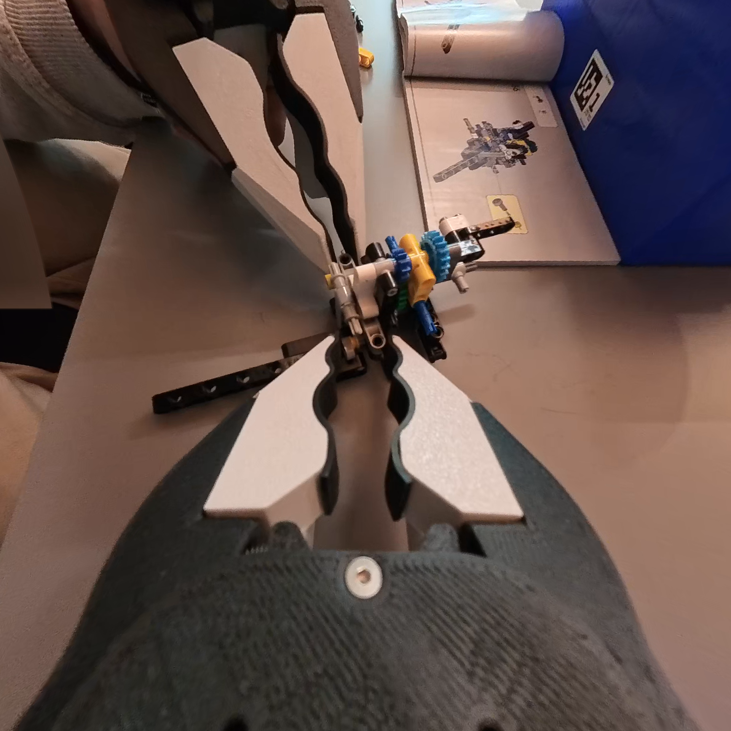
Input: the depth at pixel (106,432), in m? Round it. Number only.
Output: 0.15
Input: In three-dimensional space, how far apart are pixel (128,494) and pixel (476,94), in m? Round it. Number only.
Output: 0.37
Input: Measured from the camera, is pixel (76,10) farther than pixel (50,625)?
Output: Yes
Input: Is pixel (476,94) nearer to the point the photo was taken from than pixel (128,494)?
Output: No
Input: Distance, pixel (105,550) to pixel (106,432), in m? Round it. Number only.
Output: 0.05
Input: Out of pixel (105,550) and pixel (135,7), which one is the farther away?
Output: pixel (105,550)
